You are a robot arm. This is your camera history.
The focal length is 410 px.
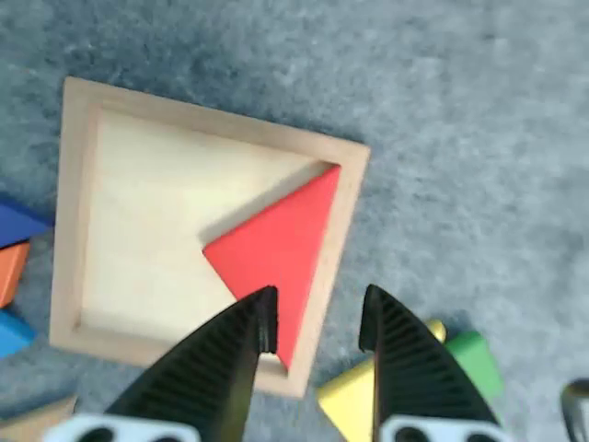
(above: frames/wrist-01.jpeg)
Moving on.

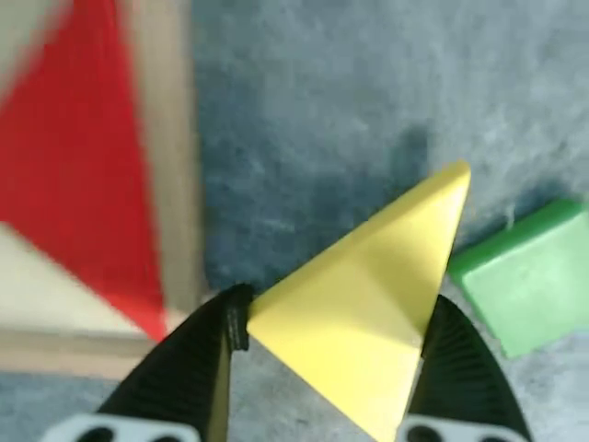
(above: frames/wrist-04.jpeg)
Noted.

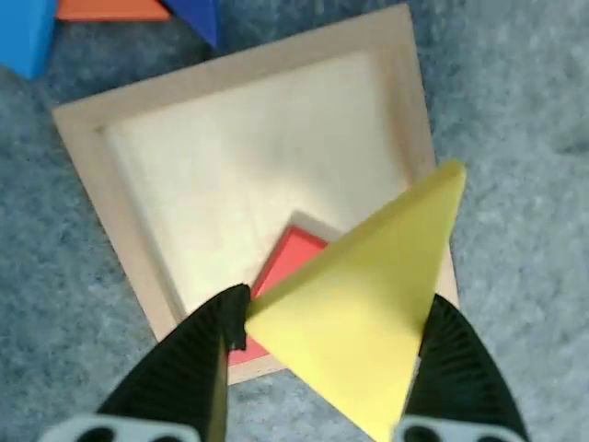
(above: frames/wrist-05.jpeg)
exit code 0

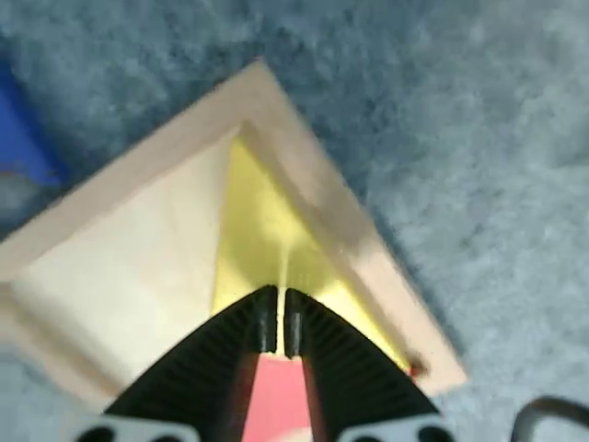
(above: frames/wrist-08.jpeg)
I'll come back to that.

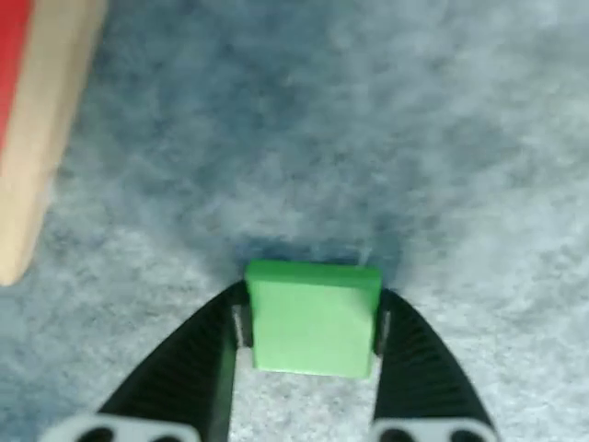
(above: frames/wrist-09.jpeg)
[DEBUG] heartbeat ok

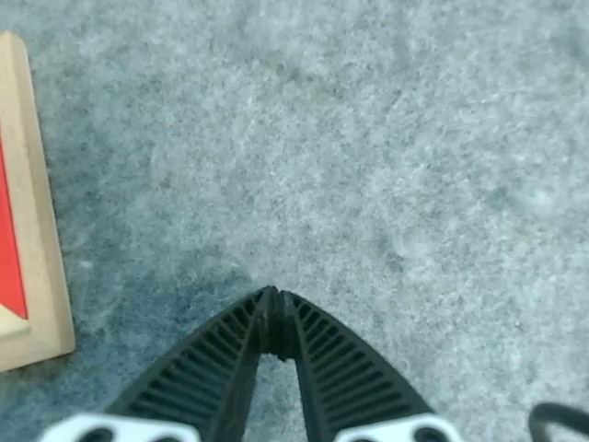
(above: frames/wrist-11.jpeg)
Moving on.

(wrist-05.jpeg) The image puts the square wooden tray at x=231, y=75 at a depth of 0.136 m.
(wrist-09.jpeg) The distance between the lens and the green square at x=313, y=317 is 0.111 m.
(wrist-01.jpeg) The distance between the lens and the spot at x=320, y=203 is 0.168 m.
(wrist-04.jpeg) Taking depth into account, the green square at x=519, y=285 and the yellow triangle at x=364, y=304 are 0.040 m apart.
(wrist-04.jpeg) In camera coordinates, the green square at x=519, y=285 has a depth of 0.106 m.
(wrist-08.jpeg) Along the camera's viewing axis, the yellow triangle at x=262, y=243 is 0.118 m out.
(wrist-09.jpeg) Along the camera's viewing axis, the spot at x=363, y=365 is 0.118 m out.
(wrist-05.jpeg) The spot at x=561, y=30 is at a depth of 0.153 m.
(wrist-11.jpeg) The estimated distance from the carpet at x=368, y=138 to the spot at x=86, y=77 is 0.108 m.
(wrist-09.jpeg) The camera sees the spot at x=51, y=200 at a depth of 0.111 m.
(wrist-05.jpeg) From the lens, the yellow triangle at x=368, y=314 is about 0.108 m away.
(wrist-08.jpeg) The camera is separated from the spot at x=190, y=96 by 0.109 m.
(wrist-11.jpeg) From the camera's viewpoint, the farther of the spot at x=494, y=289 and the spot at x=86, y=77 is the spot at x=86, y=77.
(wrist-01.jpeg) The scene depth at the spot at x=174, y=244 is 0.183 m.
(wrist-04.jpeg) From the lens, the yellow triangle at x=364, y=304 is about 0.105 m away.
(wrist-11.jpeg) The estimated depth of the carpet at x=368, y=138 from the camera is 0.141 m.
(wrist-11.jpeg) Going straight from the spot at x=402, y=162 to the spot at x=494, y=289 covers 0.050 m.
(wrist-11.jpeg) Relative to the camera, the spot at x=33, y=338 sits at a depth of 0.135 m.
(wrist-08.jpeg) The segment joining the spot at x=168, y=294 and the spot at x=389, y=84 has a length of 0.092 m.
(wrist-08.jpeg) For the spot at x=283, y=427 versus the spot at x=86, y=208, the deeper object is the spot at x=283, y=427.
